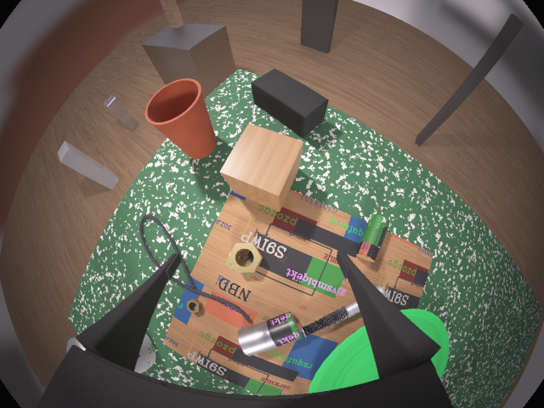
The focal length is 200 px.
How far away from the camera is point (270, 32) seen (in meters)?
1.770

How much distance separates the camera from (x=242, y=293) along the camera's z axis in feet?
0.701

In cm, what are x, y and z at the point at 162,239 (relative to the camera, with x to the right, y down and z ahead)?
(-14.4, 4.7, 23.6)

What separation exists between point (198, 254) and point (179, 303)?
0.069 meters

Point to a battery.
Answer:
(269, 334)

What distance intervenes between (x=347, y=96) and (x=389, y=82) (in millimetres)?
614

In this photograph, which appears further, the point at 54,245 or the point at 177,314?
the point at 54,245

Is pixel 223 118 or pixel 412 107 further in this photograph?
pixel 412 107

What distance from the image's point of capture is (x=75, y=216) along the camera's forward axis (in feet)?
4.183

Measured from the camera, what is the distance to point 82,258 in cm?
116.3

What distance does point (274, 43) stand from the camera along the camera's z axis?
1.686m

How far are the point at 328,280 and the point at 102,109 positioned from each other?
9.330ft

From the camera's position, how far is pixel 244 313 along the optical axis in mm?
204

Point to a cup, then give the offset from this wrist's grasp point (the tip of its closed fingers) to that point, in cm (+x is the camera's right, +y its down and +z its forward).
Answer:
(189, 124), offset (-7.7, -11.4, 7.4)

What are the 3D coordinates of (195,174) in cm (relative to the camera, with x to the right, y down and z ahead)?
(-10.3, -4.0, 25.8)

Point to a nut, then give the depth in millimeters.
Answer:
(235, 257), 212 millimeters

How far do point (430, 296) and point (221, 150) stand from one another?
35.7 centimetres

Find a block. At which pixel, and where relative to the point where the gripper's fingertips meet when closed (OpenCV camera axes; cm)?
(263, 166), offset (0.1, -6.7, 7.3)

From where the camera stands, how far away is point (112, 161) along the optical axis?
139.2 cm

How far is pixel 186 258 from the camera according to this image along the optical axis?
8.98 inches

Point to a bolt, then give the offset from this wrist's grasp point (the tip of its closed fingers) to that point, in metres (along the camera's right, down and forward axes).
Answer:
(336, 316), offset (0.078, 0.089, 0.071)

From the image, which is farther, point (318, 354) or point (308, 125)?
point (308, 125)
